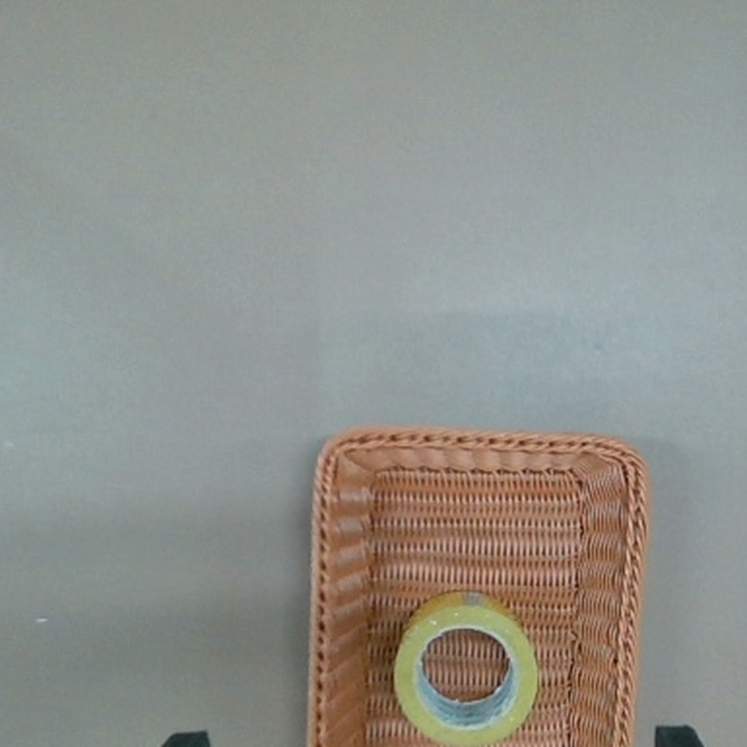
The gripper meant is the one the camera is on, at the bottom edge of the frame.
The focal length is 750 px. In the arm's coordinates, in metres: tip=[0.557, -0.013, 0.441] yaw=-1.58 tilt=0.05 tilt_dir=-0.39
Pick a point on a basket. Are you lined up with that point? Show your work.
Basket: at (528, 519)
Going straight down, the gripper lands at: (455, 506)
Offset right in the image ≈ 0.059 m
Offset up in the image ≈ -0.011 m
Image right, in the arm's axes = (cos(yaw), sin(yaw)) = (cos(-1.58), sin(-1.58)) = (-0.009, -1.000)
Image up, in the arm's axes = (-sin(yaw), cos(yaw)) = (1.000, -0.009)
Move = offset right × image right + offset up × image up = 0.059 × (-0.009, -1.000) + (-0.011) × (1.000, -0.009) = (-0.012, -0.059) m
New position = tip + move = (0.557, -0.013) + (-0.012, -0.059) = (0.545, -0.072) m
Distance to move = √((-0.012)² + (-0.059)²) = 0.060 m
Lined up (within 0.02 m)? 0.060 ≥ 0.02, so no
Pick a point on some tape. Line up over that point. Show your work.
Tape: at (482, 722)
Going straight down, the gripper lands at: (455, 506)
Offset right in the image ≈ 0.019 m
Offset up in the image ≈ -0.167 m
Image right, in the arm's axes = (cos(yaw), sin(yaw)) = (cos(-1.58), sin(-1.58)) = (-0.009, -1.000)
Image up, in the arm's axes = (-sin(yaw), cos(yaw)) = (1.000, -0.009)
Move = offset right × image right + offset up × image up = 0.019 × (-0.009, -1.000) + (-0.167) × (1.000, -0.009) = (-0.167, -0.017) m
New position = tip + move = (0.557, -0.013) + (-0.167, -0.017) = (0.390, -0.030) m
Distance to move = √((-0.167)² + (-0.017)²) = 0.168 m
Already lined up (within 0.02 m)? 0.168 ≥ 0.02, so no
